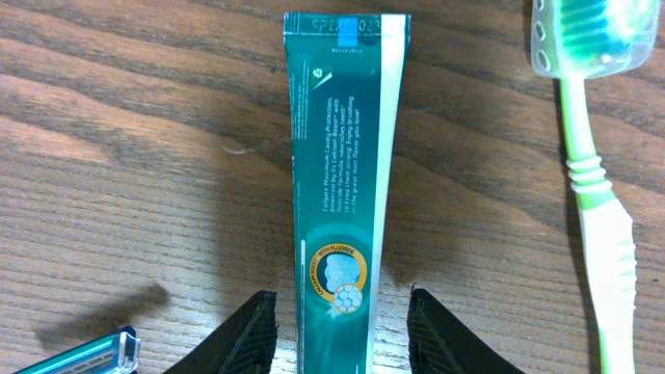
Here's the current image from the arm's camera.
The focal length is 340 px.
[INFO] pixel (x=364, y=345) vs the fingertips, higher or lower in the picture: lower
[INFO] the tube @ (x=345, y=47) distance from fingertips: 0.068 m
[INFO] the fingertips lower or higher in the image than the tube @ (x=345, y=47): lower
